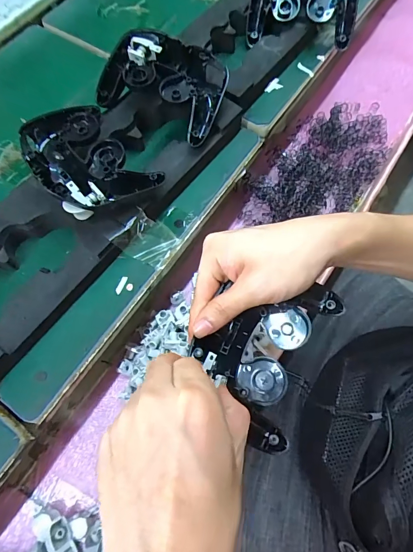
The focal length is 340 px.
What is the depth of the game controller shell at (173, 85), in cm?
38.0
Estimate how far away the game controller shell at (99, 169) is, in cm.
34.2
